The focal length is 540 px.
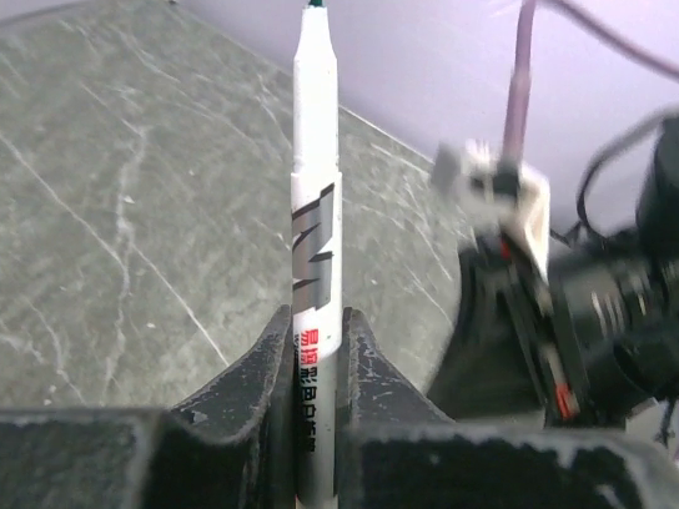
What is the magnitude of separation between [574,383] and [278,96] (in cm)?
54.9

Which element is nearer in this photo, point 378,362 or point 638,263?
point 378,362

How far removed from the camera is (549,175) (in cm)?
74.1

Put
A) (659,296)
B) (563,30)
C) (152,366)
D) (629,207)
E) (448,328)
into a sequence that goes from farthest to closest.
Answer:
1. (629,207)
2. (563,30)
3. (448,328)
4. (152,366)
5. (659,296)

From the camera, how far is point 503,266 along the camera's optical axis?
287 mm

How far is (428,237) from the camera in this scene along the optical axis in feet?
2.071

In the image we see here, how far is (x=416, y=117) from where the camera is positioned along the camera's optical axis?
0.777m

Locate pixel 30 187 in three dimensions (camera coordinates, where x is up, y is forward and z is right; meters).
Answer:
(0.060, 0.484, -0.276)

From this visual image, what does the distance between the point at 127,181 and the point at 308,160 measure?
1.562ft

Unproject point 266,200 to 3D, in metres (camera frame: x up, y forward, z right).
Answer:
(0.058, 0.578, -0.077)

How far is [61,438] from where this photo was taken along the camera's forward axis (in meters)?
0.034

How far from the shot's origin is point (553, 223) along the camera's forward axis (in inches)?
30.67

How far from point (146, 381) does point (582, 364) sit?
303 millimetres

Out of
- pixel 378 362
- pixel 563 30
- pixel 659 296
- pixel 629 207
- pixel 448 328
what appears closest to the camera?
pixel 378 362

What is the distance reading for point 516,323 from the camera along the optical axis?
0.936ft

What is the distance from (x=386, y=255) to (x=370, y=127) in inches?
9.17

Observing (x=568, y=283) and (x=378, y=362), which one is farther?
(x=568, y=283)

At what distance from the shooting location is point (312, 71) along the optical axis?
0.097m

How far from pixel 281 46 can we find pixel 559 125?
0.415 meters

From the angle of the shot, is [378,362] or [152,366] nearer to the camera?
[378,362]

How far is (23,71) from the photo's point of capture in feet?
1.886

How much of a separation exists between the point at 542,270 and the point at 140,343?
1.005ft

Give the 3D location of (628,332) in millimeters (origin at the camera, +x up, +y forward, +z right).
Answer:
(-43, 296, 161)
